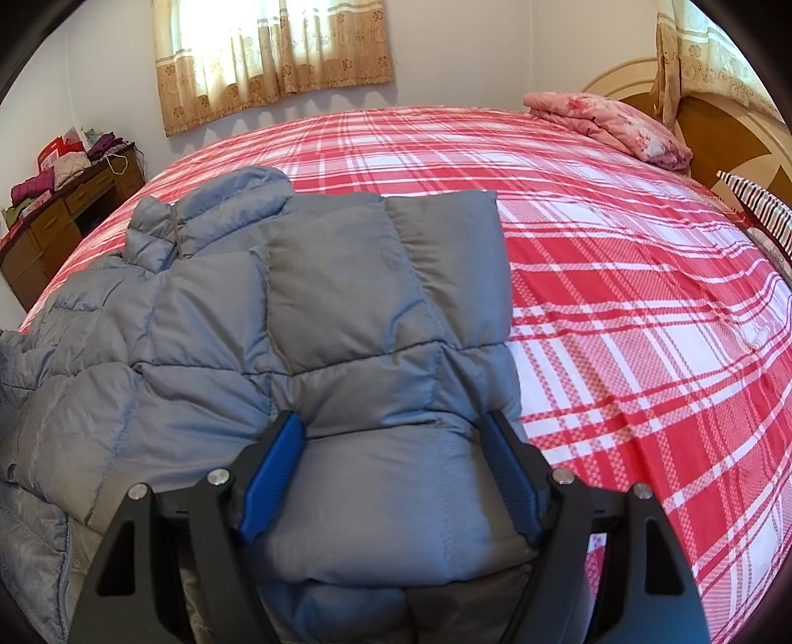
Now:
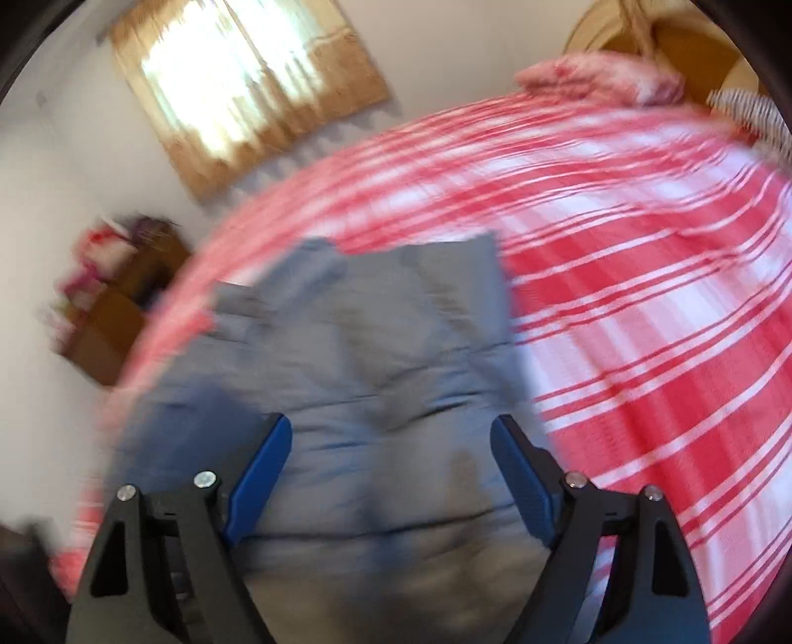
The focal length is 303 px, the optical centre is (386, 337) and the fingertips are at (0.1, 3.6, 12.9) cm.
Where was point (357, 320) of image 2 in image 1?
[291, 258]
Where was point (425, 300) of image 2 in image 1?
[396, 252]
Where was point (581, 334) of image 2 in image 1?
[580, 345]
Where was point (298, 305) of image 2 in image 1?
[224, 233]
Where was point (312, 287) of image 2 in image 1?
[250, 221]
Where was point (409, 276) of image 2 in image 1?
[378, 216]
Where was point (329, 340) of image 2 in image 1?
[248, 279]
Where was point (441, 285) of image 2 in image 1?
[421, 235]
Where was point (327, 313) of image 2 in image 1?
[255, 245]
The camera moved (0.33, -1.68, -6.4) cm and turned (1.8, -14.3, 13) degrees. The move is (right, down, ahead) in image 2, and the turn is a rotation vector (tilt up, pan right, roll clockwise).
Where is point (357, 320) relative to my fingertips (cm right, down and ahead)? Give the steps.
Match in image 1: (291, 258)
Lens distortion: small
Without the rotation = (291, 258) rotated by (-1.8, 14.3, -13) degrees = (356, 285)
Shift in y = 285 - 320 = -35 px
Pixels from centre = 285 - 337 = -52 px
Depth = (focal length * move down - pixels from centre * move ahead) / shift = (303 * (-1.68) - (-52) * (-6.4)) / (-35) = (-509.04 - 332.8) / (-35) = -841.84 / (-35) = 24.1 cm
Right of the camera = (x - centre x) * depth / focal length = (357 - 386) * 24.1 / 303 = -2.3 cm
Down from the camera = (y - centre y) * depth / focal length = (320 - 337) * 24.1 / 303 = -1.4 cm
From the fingertips = (right, down, depth) - fingertips = (-2.3, -1.4, 24.1) - (0.1, 3.6, 12.9) = (-2.4, -5.0, 11.2) cm
Between the fingers? no
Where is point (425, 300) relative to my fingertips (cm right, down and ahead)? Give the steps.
Match in image 1: (396, 252)
Lens distortion: small
Without the rotation = (396, 252) rotated by (-1.8, 14.3, -13) degrees = (454, 251)
Shift in y = 251 - 300 = -49 px
Pixels from centre = 251 - 337 = -86 px
Depth = (focal length * move down - pixels from centre * move ahead) / shift = (303 * (-1.68) - (-86) * (-6.4)) / (-49) = (-509.04 - 550.4) / (-49) = -1059.44 / (-49) = 21.6 cm
Right of the camera = (x - centre x) * depth / focal length = (425 - 386) * 21.6 / 303 = 2.8 cm
Down from the camera = (y - centre y) * depth / focal length = (300 - 337) * 21.6 / 303 = -2.6 cm
From the fingertips = (right, down, depth) - fingertips = (2.8, -2.6, 21.6) - (0.1, 3.6, 12.9) = (2.7, -6.2, 8.7) cm
Between the fingers? no
